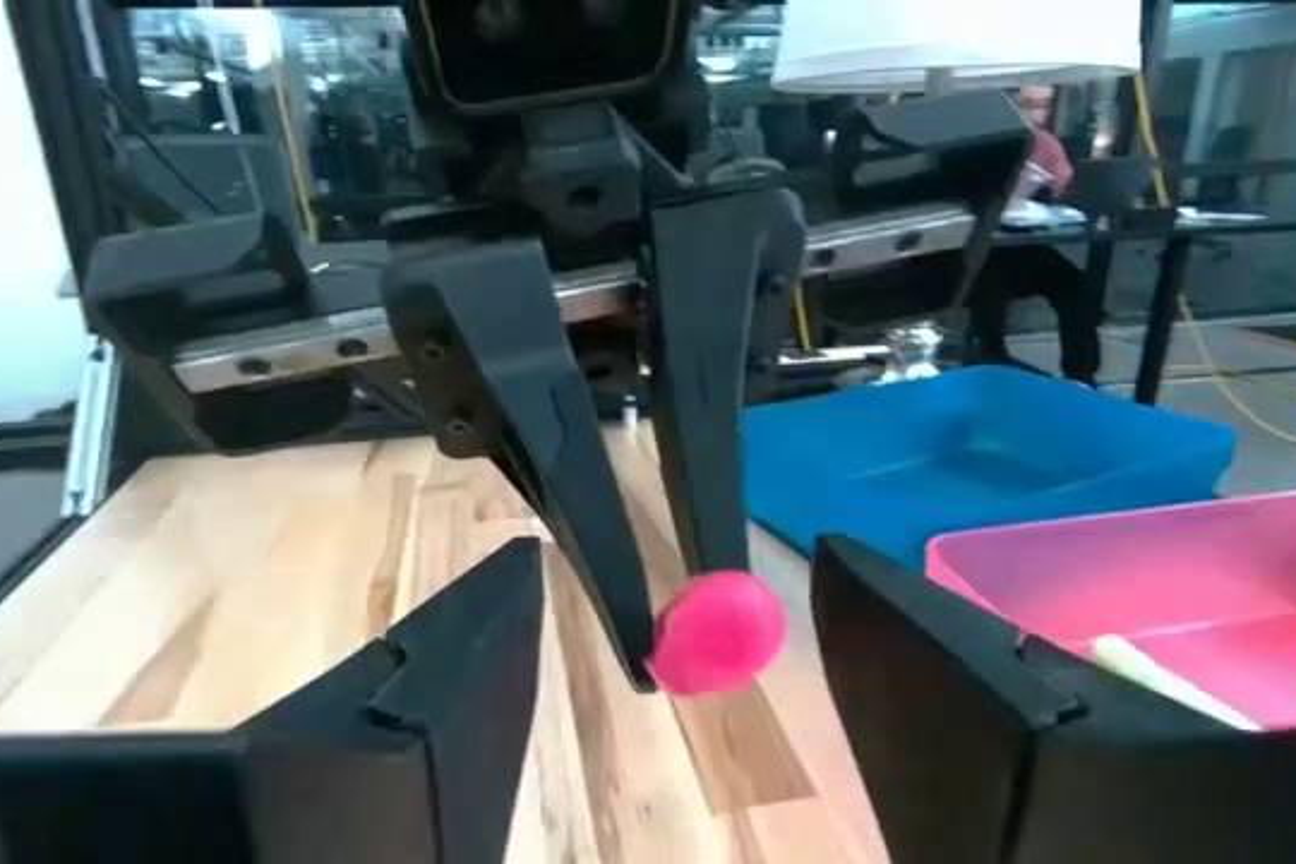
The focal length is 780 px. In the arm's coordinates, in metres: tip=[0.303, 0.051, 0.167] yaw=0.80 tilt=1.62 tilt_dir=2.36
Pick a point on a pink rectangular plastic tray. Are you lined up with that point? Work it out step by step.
Pink rectangular plastic tray: pixel (1225, 579)
Spot straight below the gripper: (692, 631)
Error right in the image ≈ 0.285 m
Error up in the image ≈ 0.245 m
Image right, in the arm's axes = (cos(yaw), sin(yaw)) = (cos(0.80), sin(0.80)) = (0.697, 0.717)
Image up, in the arm's axes = (-sin(yaw), cos(yaw)) = (-0.717, 0.697)
Move = error right * image right + error up * image up = 0.285 * (0.697, 0.717) + 0.245 * (-0.717, 0.697) = (0.023, 0.375) m
New position = tip + move = (0.303, 0.051) + (0.023, 0.375) = (0.326, 0.426) m
Length of the move = sqrt(0.023^2 + 0.375^2) = 0.376 m
Lined up (within 0.02 m)? 0.376 >= 0.02, so no
